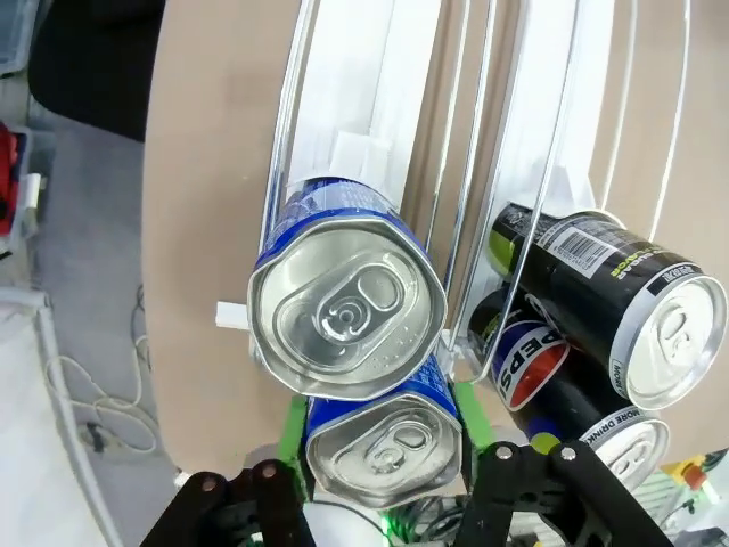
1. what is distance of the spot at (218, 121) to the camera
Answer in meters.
0.212 m.
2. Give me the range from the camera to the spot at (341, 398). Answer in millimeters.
107 mm.
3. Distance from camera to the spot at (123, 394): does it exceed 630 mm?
Yes.
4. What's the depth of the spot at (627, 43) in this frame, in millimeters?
207 mm.
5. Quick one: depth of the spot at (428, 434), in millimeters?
117 mm.
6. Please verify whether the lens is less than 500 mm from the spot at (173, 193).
Yes.
